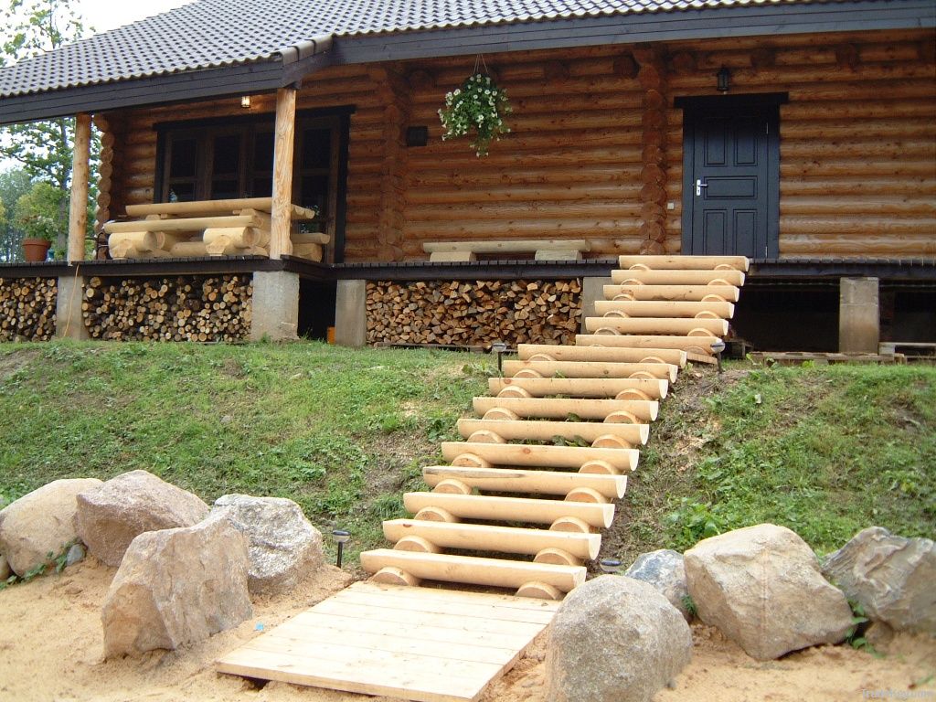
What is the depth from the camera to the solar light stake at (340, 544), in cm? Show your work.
Edges: (337, 529), (341, 568)
True size across the line of sight ≈ 23.2 cm
Size in pixels = √((341 - 337)² + (568 - 529)²) = 39 px
Focal length ≈ 940 px
Depth = focal length · true size / size in pixels = 940 · 23.2 / 39 = 559.2 cm
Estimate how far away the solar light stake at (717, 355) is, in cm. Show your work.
Edges: (722, 339), (718, 374)
True size across the line of sight ≈ 27.4 cm
Size in pixels = √((722 - 718)² + (374 - 339)²) = 35 px
Depth = focal length · true size / size in pixels = 940 · 27.4 / 35 = 735.9 cm
